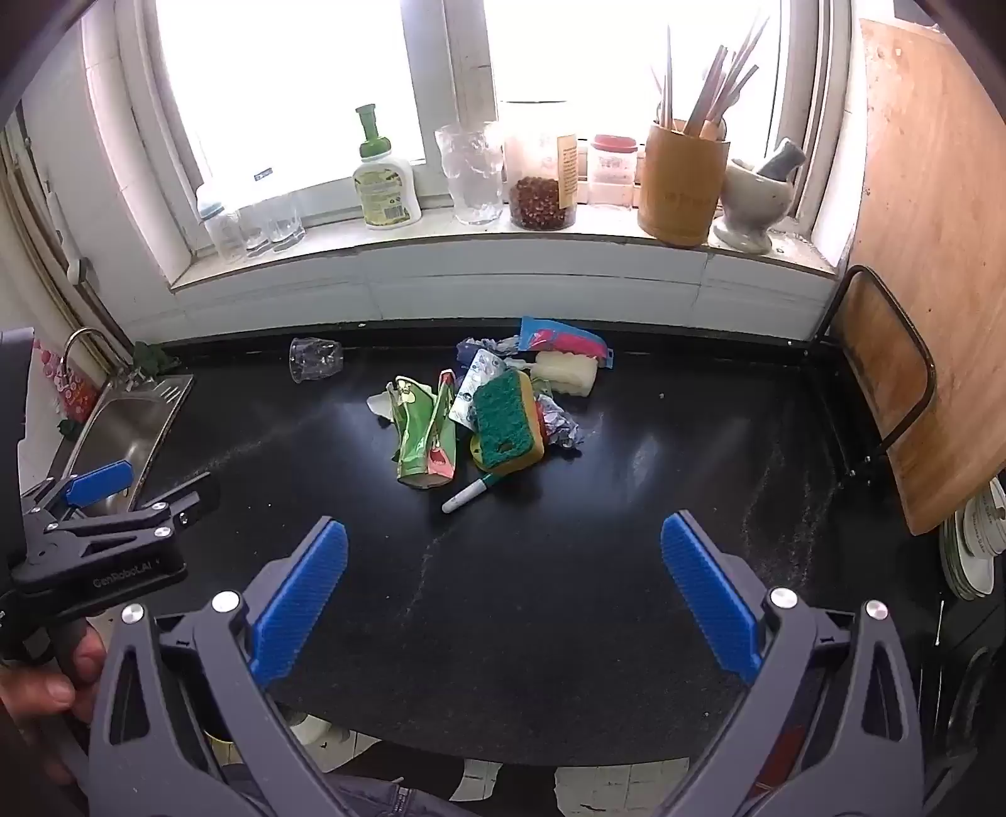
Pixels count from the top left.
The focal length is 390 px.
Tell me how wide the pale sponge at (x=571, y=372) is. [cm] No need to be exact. 5 centimetres.
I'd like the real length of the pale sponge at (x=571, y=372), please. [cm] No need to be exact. 8 centimetres.
